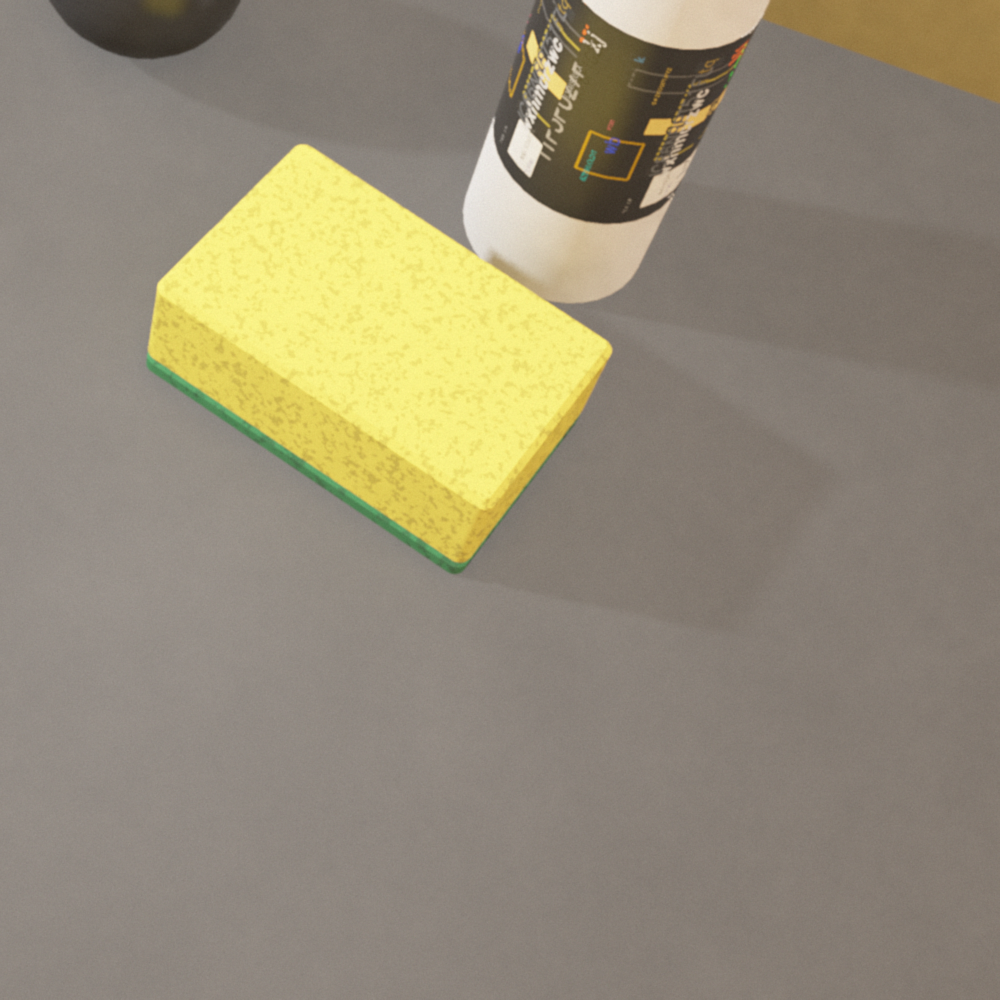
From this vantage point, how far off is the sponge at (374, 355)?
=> Approx. 21.0 inches
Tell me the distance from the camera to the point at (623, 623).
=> Approx. 21.8 inches
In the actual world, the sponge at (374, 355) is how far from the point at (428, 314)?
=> Approx. 0.9 inches
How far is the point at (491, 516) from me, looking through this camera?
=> Approx. 20.8 inches
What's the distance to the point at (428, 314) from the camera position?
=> Approx. 21.4 inches
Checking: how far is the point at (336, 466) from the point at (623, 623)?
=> Approx. 3.7 inches
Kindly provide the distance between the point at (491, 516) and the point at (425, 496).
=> Approx. 0.7 inches
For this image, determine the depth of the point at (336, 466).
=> Approx. 21.3 inches
